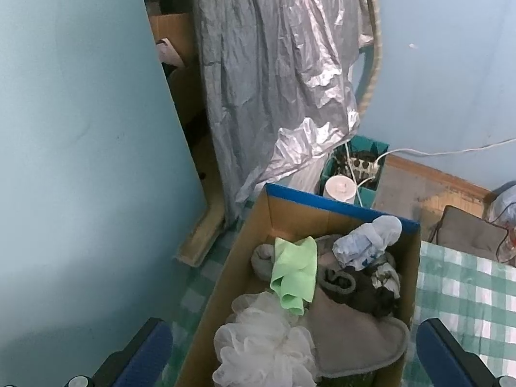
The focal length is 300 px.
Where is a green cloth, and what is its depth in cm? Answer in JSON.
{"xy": [295, 272], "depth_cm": 35.5}
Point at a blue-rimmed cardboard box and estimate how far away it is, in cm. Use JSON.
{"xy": [411, 275], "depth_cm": 35.1}
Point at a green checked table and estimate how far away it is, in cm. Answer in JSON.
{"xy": [513, 319], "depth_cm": 40.0}
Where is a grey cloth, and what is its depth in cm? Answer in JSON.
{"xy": [352, 338], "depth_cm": 29.6}
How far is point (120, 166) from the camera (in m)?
0.275
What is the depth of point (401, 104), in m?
1.204
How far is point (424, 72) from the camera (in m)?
1.029
